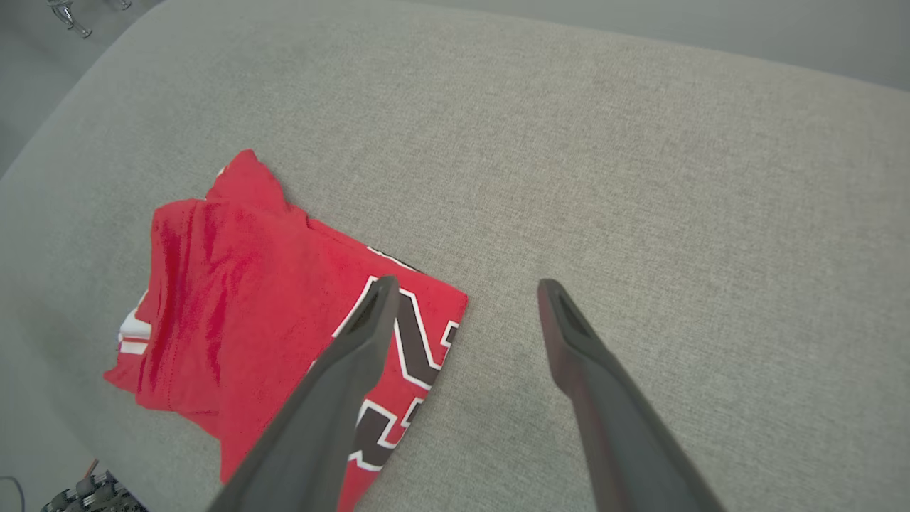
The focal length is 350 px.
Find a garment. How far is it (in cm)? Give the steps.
Position in the image: (260, 279)
Edges: (207, 431), (340, 233)
Span in the image = sqrt((340 - 207)**2 + (431 - 233)**2) = 239 px
Physical span ~ 15.2 cm
Depth = focal length * physical span / span in the image = 350 * 15.2 / 239 = 22.3 cm
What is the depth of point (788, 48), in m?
0.362
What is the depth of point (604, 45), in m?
0.290
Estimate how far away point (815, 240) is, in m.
0.197
